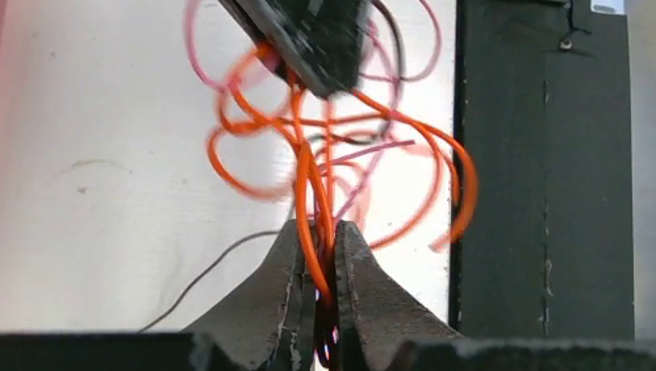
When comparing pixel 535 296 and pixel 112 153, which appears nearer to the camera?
pixel 112 153

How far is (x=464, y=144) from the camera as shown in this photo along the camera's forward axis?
1.265 feet

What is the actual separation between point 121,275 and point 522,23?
318 mm

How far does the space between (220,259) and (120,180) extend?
77 mm

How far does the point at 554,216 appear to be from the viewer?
0.391 meters

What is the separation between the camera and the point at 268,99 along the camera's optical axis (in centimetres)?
36.8

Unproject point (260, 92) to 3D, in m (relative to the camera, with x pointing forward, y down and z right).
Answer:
(0.367, -0.060, -0.043)

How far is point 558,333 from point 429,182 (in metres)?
0.133

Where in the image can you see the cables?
[335, 140]

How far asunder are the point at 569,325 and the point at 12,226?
35.7cm

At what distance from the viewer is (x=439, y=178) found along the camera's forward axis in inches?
14.88

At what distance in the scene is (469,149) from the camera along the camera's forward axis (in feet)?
1.266

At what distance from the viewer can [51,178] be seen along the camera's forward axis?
0.341 metres

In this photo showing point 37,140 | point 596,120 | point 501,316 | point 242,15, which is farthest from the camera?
point 596,120

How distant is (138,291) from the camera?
34.2 centimetres

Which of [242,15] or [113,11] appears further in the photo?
[113,11]

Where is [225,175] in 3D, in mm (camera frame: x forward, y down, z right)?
(356, -6, -64)

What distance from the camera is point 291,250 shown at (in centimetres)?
11.8
